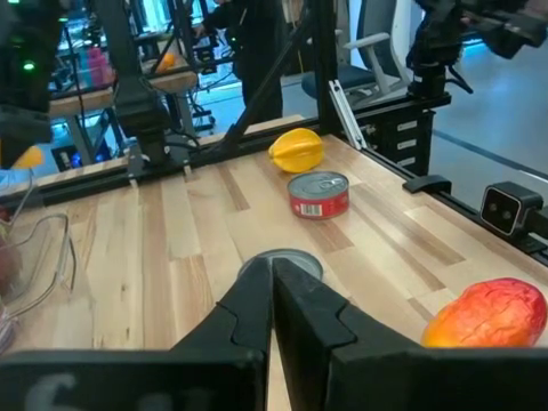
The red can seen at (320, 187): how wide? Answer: 7.7 centimeters
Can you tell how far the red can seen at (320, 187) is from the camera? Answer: 50.7 centimeters
